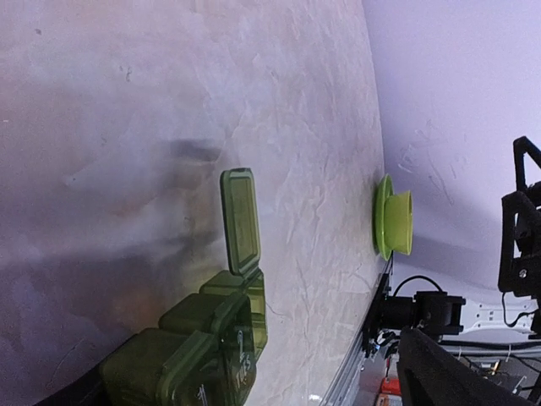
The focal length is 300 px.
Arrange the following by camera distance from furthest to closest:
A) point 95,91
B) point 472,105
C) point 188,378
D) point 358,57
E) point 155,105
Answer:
1. point 472,105
2. point 358,57
3. point 155,105
4. point 95,91
5. point 188,378

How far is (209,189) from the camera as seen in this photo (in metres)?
0.13

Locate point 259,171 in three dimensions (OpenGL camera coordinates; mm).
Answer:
(-7, 18, -167)

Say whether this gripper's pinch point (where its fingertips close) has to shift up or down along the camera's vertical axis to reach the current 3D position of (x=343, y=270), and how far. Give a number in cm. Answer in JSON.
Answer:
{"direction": "down", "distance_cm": 2.2}

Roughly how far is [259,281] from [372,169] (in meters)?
0.38

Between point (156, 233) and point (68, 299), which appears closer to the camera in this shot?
point (68, 299)

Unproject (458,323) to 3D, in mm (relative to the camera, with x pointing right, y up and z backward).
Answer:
(305, -196, -394)

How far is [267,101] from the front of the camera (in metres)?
0.17

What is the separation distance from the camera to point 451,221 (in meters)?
0.60

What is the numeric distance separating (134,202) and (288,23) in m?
0.18

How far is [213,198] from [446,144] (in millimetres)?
608

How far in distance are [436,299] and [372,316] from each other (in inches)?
4.48

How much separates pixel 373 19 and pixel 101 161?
27.52 inches

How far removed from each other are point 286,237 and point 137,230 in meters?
0.12

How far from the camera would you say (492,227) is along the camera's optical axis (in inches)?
21.75

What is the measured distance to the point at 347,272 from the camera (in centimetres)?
32.5

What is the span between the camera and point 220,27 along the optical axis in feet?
0.44

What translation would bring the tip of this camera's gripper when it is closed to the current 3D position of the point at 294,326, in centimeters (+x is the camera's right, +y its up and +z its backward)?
(1.6, -4.1, -11.4)

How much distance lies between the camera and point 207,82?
128mm

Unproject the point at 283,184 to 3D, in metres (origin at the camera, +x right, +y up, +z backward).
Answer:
(0.008, 0.012, -0.193)

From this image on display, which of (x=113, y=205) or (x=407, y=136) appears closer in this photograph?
(x=113, y=205)

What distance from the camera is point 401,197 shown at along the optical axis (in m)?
0.46

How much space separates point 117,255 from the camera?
0.09 meters

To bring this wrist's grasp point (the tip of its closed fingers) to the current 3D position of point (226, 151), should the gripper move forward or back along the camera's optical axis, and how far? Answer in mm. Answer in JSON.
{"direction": "forward", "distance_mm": 47}

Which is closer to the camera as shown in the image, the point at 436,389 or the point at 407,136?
the point at 436,389

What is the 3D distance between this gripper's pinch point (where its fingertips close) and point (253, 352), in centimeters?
1.1

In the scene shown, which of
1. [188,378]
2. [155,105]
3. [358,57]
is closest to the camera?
[188,378]
